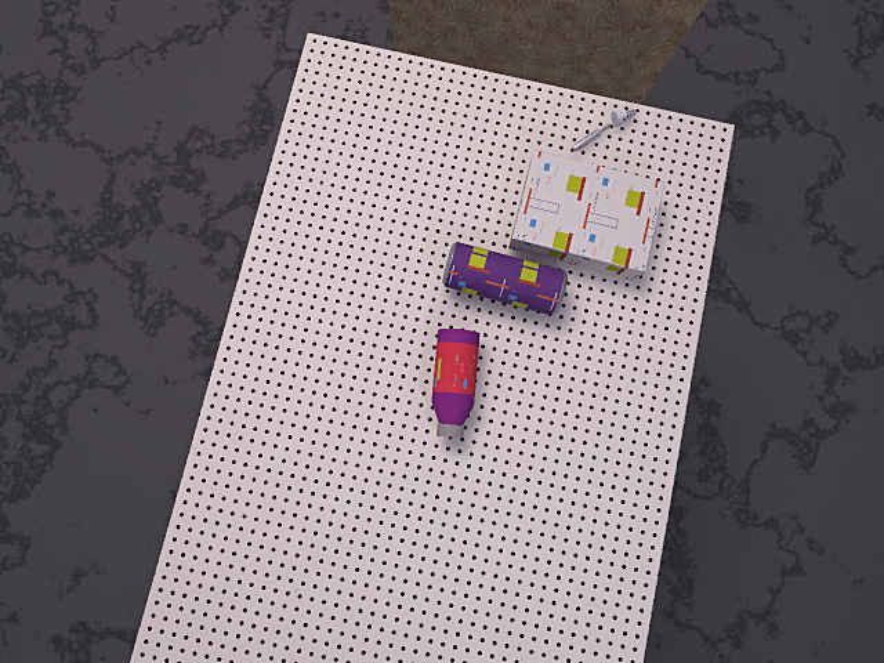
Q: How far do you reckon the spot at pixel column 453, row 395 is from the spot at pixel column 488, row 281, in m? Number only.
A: 0.13
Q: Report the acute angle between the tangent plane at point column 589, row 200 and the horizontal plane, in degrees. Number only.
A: 0
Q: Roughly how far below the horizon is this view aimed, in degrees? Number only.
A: 82
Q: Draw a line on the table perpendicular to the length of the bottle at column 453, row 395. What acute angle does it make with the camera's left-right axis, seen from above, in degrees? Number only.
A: 2
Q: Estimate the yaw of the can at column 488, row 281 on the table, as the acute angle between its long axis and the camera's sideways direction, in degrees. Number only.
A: 15
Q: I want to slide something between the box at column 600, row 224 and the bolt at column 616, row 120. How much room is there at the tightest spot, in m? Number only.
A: 0.07
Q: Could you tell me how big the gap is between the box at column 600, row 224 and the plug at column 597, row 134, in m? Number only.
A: 0.03
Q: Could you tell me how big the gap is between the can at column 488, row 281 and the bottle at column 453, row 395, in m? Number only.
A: 0.04
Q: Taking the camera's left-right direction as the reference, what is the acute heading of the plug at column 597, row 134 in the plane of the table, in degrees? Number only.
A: 35
